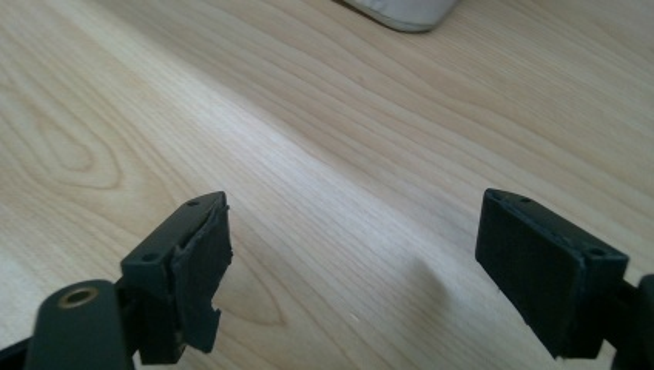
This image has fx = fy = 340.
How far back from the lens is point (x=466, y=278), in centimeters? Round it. Close to 12 centimeters.
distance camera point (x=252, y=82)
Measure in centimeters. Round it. About 15 centimeters.
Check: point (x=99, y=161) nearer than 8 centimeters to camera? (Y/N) N
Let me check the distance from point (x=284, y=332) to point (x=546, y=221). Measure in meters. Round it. Around 0.08 meters.
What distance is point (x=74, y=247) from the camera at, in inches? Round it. It's roughly 4 inches from the lens.
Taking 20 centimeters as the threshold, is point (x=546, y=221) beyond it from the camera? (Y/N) N
